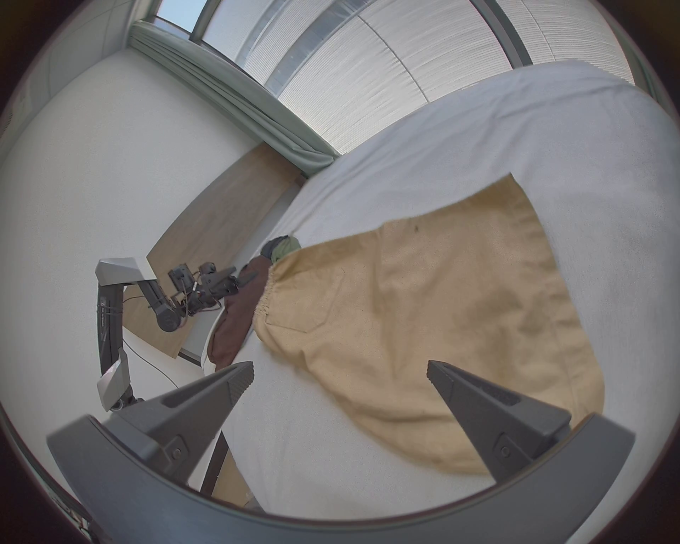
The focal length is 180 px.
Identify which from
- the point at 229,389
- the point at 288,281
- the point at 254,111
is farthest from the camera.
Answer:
the point at 254,111

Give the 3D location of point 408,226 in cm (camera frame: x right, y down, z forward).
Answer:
(9.5, -6.3, 23.7)

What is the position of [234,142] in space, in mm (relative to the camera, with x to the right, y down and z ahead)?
(-736, -918, 1021)

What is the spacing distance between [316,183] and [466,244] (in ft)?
3.181

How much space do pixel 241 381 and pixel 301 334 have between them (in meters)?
0.178

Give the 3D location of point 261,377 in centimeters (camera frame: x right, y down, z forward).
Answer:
(-14.5, 19.7, 30.1)

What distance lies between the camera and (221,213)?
3.038ft

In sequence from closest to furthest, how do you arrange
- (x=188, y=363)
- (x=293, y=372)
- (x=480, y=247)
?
(x=480, y=247)
(x=293, y=372)
(x=188, y=363)

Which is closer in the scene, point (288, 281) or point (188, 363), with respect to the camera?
point (288, 281)

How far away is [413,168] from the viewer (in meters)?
0.360

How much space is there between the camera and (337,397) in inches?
6.51

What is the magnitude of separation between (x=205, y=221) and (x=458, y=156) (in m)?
1.136

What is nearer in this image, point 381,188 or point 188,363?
point 381,188

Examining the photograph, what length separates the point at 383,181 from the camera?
1.385ft

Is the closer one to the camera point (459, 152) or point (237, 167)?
point (459, 152)

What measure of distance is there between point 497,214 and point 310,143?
128.8 cm

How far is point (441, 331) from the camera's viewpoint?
0.150 m

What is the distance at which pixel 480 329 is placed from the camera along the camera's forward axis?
12.6 centimetres

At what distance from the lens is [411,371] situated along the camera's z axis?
14.9 centimetres

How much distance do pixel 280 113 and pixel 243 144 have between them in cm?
35.8

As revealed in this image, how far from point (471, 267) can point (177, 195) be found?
1294 millimetres

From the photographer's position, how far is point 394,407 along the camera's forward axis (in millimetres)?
137

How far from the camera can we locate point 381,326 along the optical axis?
0.201m
